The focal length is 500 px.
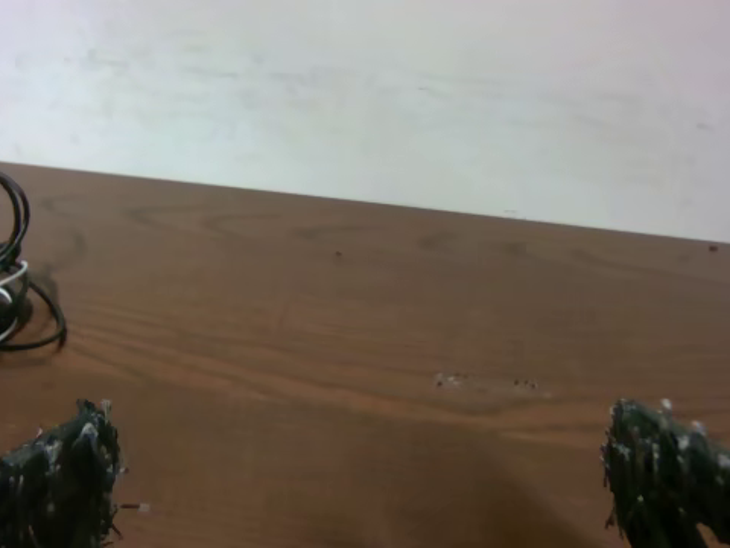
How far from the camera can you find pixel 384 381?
1.144 feet

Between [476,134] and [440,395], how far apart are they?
0.327 metres

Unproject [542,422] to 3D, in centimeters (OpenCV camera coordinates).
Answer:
(11.6, 9.8, 32.7)

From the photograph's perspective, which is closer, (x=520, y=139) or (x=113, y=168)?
(x=520, y=139)

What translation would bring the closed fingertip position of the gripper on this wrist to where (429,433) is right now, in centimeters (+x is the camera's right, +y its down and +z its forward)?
(4.3, 6.6, 21.7)

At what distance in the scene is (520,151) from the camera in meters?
0.558

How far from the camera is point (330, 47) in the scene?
0.523 meters

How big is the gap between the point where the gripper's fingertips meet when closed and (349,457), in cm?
21.0

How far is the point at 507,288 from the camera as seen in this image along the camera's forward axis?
46.5 cm

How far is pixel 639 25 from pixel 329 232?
37.1 cm

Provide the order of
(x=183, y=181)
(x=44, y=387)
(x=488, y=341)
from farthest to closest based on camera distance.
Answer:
(x=183, y=181), (x=488, y=341), (x=44, y=387)

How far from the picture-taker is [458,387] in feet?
1.144

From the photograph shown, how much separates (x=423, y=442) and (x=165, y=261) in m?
0.298

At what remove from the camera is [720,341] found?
0.419 m

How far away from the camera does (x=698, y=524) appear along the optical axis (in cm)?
6.6

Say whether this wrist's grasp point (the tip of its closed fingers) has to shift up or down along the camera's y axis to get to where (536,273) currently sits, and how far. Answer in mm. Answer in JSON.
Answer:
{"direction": "up", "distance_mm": 35}

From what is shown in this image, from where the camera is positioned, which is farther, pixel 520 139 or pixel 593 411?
pixel 520 139

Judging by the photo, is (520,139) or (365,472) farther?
(520,139)

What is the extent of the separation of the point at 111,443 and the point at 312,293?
13.41 inches

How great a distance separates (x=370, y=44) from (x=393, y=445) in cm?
40.8

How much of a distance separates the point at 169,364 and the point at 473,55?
0.420 meters

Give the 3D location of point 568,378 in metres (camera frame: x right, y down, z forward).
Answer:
(0.149, 0.077, 0.366)

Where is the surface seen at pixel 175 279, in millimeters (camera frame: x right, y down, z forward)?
(-170, 5, 436)

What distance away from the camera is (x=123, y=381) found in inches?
12.89

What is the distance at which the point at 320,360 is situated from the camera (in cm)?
36.2

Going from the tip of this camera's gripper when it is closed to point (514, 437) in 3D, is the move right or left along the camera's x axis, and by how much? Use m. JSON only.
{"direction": "right", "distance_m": 0.097}

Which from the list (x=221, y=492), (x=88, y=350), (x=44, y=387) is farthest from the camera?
(x=88, y=350)
